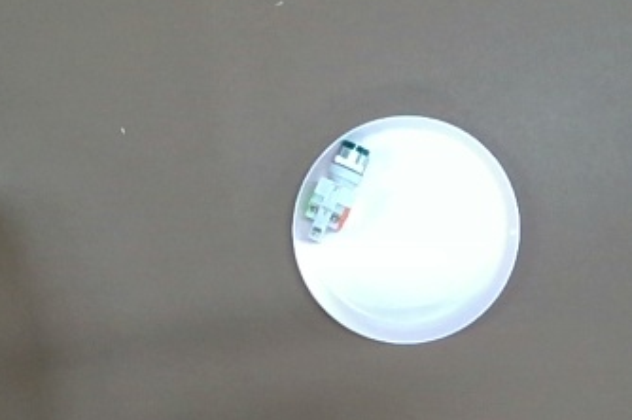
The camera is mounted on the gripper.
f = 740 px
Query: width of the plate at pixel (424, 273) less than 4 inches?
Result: No.
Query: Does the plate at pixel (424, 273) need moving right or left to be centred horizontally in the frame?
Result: Left.
